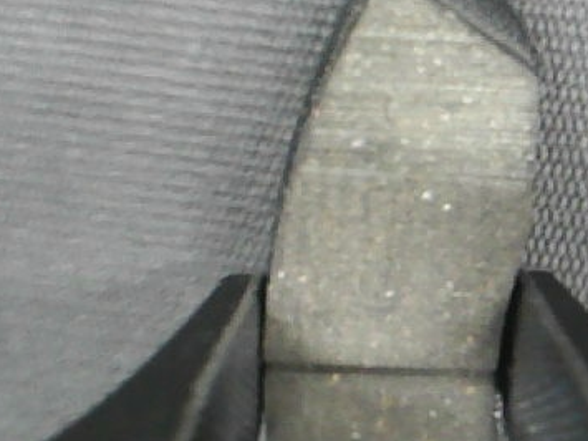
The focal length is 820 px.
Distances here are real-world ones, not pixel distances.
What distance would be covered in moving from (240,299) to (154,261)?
3.7cm

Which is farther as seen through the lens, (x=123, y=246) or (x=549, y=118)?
(x=123, y=246)

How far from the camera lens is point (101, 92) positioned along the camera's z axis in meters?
0.14

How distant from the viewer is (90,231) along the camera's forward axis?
142mm

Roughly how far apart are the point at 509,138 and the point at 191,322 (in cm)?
4.6

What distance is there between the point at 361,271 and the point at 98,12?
61 millimetres

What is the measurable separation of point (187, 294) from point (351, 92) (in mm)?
53

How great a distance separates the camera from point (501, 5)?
0.11 m

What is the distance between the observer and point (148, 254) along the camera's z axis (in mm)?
141

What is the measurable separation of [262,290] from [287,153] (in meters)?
0.03

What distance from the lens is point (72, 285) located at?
14.6cm

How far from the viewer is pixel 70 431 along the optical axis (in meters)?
0.08

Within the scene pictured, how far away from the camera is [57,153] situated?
140mm

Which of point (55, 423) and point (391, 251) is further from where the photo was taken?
point (55, 423)

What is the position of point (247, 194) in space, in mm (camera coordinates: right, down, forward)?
(-7, -4, 135)

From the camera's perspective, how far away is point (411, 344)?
4.44 inches

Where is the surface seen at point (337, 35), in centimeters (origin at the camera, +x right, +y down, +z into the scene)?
(0.6, -2.5, 11.1)

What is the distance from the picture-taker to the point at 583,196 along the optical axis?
124 millimetres

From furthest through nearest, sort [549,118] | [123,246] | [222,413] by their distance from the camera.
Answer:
[123,246] → [549,118] → [222,413]

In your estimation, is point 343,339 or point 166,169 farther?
point 166,169

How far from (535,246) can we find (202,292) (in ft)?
0.18

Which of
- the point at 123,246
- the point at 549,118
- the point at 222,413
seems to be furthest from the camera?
the point at 123,246

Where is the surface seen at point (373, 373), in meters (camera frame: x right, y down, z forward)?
(0.011, 0.021, 0.115)
